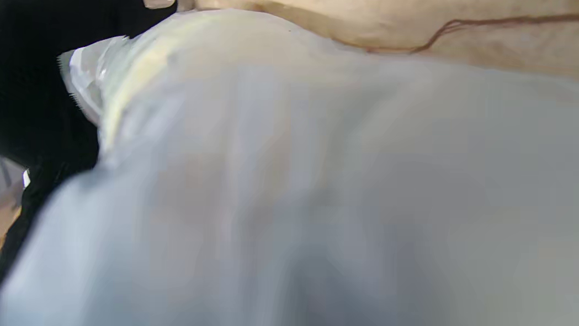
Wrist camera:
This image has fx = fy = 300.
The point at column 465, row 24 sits 0.077 metres from the camera.
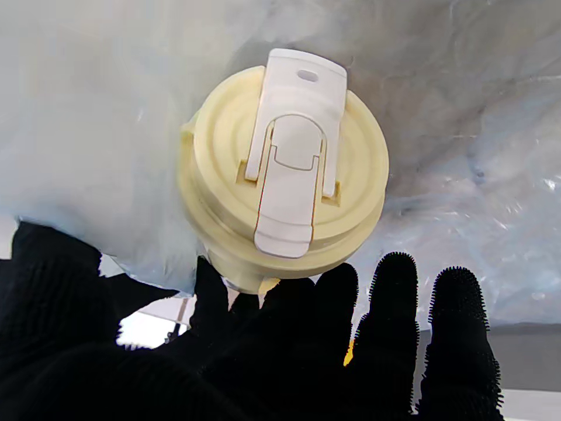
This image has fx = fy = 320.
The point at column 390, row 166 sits 0.194 metres from the camera.
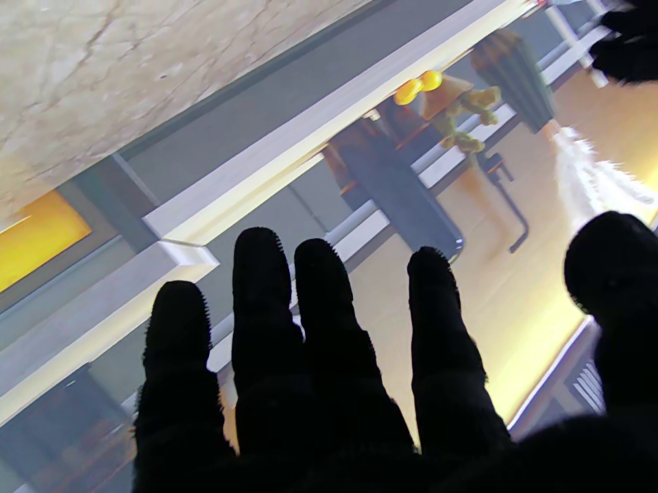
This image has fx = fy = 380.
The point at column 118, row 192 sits 0.468 metres from the camera.
